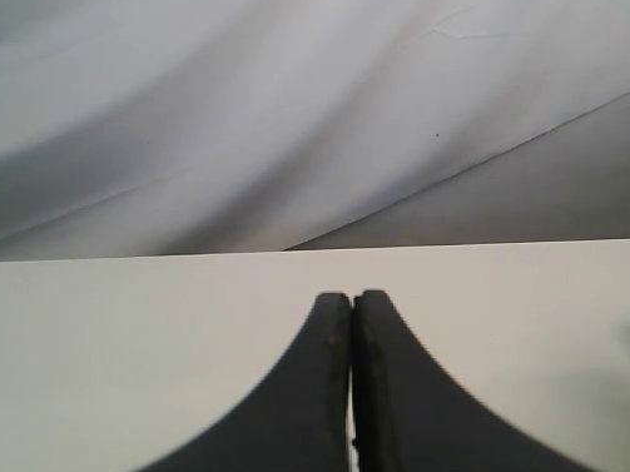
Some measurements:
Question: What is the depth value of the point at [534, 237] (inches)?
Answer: 39.2 in

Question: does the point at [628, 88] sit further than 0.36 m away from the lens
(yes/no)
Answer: Yes

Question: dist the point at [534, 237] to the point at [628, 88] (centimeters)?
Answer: 26.9 cm

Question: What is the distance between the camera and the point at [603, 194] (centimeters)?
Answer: 97.1 cm

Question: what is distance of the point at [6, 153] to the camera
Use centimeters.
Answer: 91.9 cm

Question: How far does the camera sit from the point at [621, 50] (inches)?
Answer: 34.8 in

